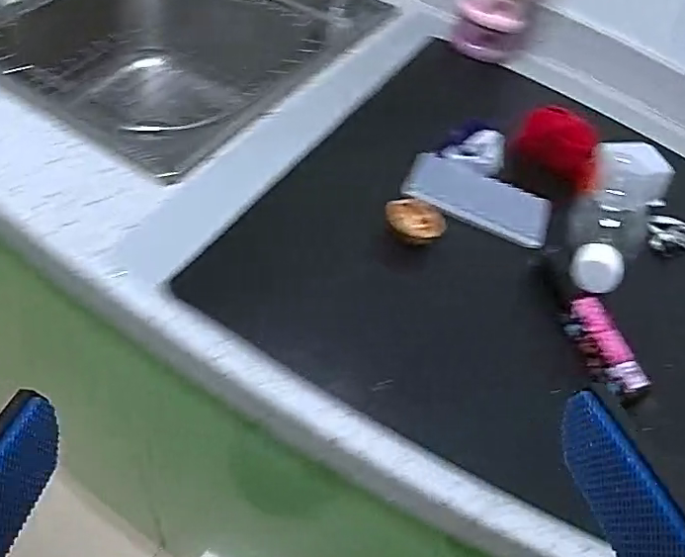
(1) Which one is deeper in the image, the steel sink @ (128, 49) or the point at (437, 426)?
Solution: That's the steel sink @ (128, 49).
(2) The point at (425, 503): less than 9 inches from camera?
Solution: no
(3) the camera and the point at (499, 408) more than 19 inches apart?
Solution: no
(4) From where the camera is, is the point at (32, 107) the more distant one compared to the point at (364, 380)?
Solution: yes
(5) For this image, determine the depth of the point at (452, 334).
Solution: 14.8 inches, roughly.
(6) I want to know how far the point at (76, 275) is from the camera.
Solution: Approximately 14.2 inches.
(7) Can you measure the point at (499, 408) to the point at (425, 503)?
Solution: It's about 2.9 inches.
